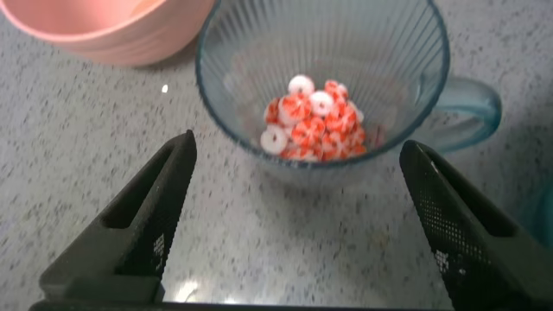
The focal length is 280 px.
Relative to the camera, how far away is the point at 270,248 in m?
0.180

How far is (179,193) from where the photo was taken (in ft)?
0.335

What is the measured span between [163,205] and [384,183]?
0.469ft

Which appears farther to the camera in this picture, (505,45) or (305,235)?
(505,45)

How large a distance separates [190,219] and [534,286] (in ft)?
0.572

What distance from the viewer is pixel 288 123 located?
0.171 metres

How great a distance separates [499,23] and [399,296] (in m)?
0.207

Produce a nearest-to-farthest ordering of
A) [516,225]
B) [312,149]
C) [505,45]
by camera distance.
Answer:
[516,225] → [312,149] → [505,45]

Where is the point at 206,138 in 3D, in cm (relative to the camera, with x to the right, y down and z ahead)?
(-5.1, -1.5, 20.8)

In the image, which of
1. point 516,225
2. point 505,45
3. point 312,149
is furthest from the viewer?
point 505,45

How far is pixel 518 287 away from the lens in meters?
0.063

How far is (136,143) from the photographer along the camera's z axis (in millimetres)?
214

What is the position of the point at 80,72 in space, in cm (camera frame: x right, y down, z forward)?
(-16.7, -7.4, 23.9)

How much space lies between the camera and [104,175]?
209 millimetres

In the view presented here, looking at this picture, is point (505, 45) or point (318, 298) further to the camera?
point (505, 45)

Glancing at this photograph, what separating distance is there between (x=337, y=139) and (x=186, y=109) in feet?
0.394

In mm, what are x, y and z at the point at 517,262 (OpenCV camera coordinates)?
(60, 26, 69)

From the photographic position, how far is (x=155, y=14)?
0.157 m

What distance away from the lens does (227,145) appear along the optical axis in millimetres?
204

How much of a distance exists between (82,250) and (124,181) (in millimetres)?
150

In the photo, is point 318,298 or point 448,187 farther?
point 318,298

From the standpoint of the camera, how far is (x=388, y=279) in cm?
16.7

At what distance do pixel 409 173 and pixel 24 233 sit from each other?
25.8 centimetres
